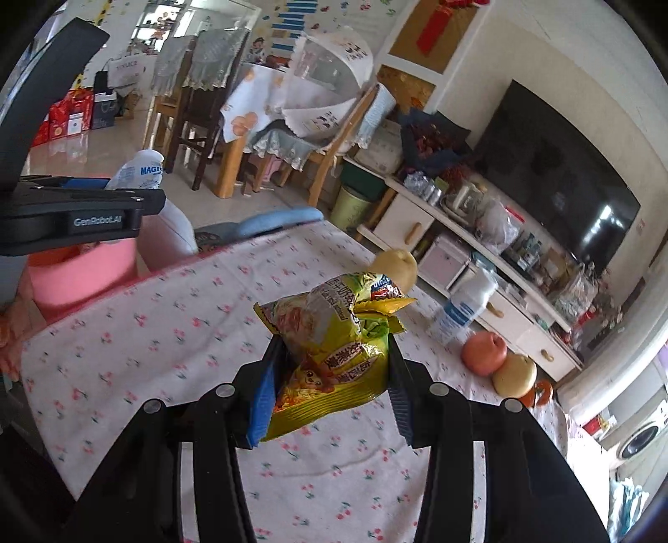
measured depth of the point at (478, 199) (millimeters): 1247
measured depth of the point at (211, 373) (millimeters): 203
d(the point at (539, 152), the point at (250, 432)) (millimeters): 1741
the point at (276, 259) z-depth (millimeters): 370
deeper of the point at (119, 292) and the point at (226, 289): point at (226, 289)
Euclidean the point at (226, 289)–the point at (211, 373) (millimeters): 112
